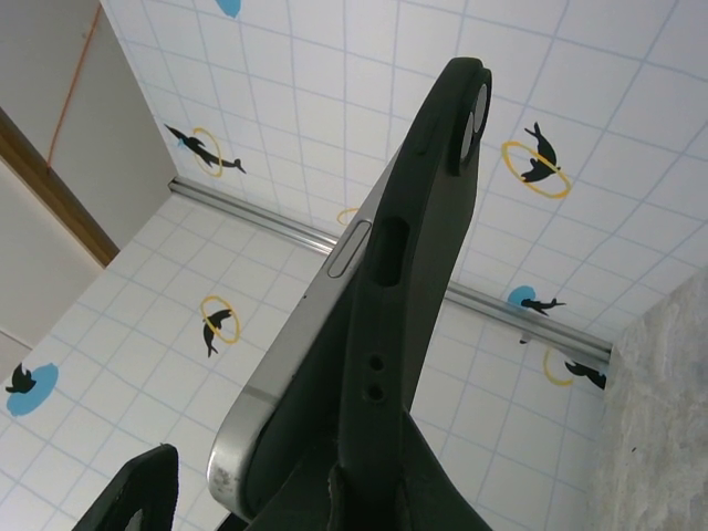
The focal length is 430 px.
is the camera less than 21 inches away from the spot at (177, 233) no
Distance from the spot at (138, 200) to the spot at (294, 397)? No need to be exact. 98 inches
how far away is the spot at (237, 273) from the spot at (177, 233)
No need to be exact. 7 inches
